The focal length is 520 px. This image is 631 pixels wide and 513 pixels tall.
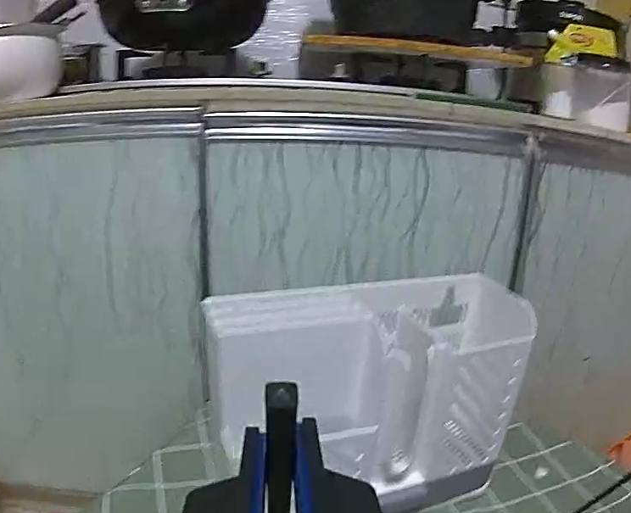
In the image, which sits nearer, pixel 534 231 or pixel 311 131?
pixel 311 131

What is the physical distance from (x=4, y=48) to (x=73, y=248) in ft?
1.002

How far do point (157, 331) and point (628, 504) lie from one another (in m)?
0.644

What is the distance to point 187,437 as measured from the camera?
478mm

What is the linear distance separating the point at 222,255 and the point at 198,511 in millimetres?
626

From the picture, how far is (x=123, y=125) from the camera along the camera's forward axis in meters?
0.632

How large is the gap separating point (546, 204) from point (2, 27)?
31.26 inches

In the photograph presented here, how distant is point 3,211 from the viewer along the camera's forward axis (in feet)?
2.120

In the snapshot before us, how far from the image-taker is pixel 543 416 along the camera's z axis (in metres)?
0.814

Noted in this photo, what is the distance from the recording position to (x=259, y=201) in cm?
68.1

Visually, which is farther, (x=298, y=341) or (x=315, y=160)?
(x=315, y=160)

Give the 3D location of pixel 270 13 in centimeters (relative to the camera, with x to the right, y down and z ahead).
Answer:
(-9.6, -57.7, 113.4)

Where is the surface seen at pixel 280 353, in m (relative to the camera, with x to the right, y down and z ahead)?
(-0.022, 0.060, 0.321)

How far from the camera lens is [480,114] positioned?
66.7 centimetres

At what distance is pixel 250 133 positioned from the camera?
0.653 metres

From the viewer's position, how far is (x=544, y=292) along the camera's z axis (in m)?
0.739

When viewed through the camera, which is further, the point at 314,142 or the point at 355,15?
the point at 355,15

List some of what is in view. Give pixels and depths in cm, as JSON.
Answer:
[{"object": "green tiled bench", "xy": [555, 511], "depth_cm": 40.1}, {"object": "black chopstick", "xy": [280, 486], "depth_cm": 10.8}]
